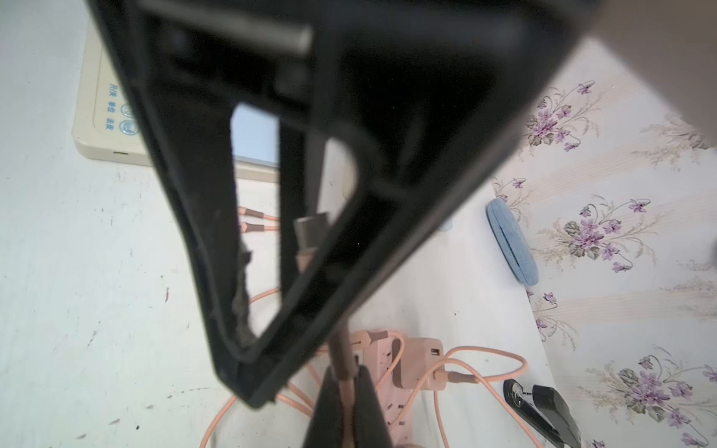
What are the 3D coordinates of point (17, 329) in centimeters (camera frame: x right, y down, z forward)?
(-20.8, 6.0, 16.7)

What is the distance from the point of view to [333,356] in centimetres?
7.5

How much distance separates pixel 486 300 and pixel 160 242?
0.460m

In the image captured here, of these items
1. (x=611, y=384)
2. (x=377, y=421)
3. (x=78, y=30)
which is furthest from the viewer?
(x=611, y=384)

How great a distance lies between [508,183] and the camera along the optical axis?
628 mm

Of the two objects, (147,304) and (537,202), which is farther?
(537,202)

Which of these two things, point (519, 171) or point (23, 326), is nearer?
point (23, 326)

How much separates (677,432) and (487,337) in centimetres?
29.8

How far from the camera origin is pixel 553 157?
0.570m

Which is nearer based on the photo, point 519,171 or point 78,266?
point 78,266

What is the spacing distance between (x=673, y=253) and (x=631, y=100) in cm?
23.4

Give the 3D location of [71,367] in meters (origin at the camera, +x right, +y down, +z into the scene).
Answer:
(-0.183, 0.085, 0.177)

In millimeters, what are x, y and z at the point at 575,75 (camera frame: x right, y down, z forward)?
(396, -254, 546)

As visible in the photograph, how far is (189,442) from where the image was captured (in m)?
0.202

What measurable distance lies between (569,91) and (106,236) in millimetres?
715

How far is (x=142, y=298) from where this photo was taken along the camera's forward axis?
8.22 inches

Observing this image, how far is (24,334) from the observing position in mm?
168

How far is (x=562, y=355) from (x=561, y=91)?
459 mm

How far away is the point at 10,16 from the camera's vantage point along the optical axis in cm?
20.7

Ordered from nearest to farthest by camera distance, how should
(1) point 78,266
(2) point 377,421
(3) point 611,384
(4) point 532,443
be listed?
1. (2) point 377,421
2. (1) point 78,266
3. (4) point 532,443
4. (3) point 611,384

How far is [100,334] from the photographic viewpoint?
0.622ft

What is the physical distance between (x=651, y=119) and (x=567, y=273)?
0.262m

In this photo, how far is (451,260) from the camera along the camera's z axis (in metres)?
0.457
